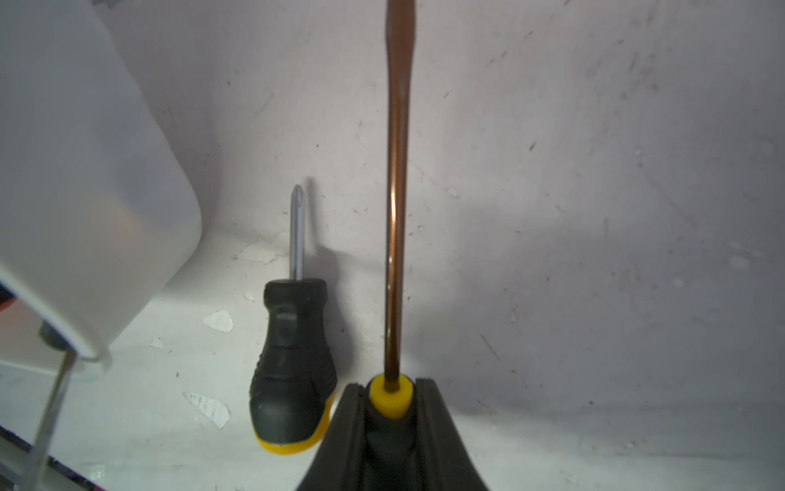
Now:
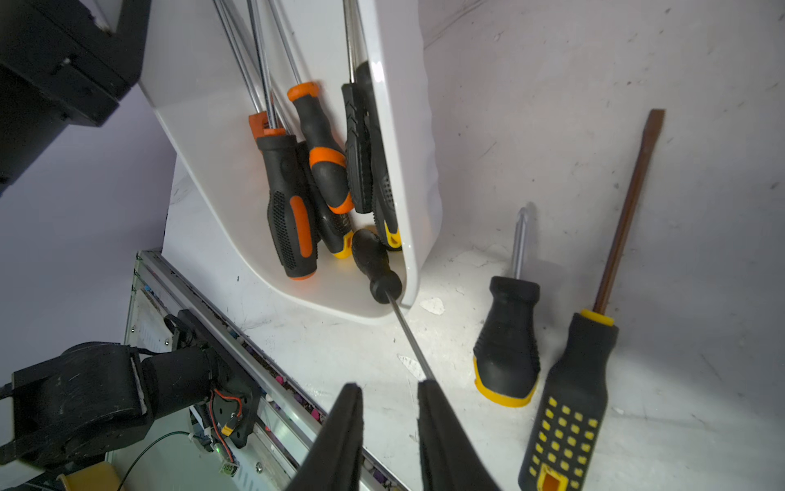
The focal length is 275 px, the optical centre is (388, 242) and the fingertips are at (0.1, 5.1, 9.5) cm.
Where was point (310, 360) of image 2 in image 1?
[68, 422]
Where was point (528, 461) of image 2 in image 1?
out of view
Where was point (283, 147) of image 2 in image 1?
out of view
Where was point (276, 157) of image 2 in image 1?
out of view
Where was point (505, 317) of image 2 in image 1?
[281, 337]
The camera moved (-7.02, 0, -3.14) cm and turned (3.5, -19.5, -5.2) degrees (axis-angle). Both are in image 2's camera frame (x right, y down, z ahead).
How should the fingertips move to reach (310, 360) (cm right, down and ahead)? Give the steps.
In image 1: (68, 422)
Lens distortion: small
With the camera's turn undone = (68, 422) rotated by (-3.5, 19.5, 5.2) degrees = (213, 376)
Parallax in x = 213 - 310 = -97 px
Pixels from centre = 213 - 388 = -175 px
Depth = (focal length × move right - pixels from centre × move ahead) / parallax = (275 × (-7.02) - (-175) × (-3.14)) / (-97) = (-1930.5 - 549.5) / (-97) = -2480 / (-97) = 25.6 cm
Right of the camera ≈ -7.3 cm
Down from the camera ≈ 10.2 cm
Offset = (right, down, depth) - fingertips = (-7.3, 10.2, 25.6) - (0.1, 5.1, 9.5) = (-7.4, 5.1, 16.1) cm
If I closed now, would that point be between the fingertips? no
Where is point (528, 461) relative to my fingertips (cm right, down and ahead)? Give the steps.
In image 1: out of view, so can't triangulate
Depth by eye ≈ 13.5 cm
Right of the camera ≈ 6.9 cm
Down from the camera ≈ 10.0 cm
Offset = (right, down, depth) - fingertips = (6.9, 10.0, 13.5) - (0.1, 5.1, 9.5) = (6.8, 4.9, 4.0) cm
If I closed now, would that point be between the fingertips? no
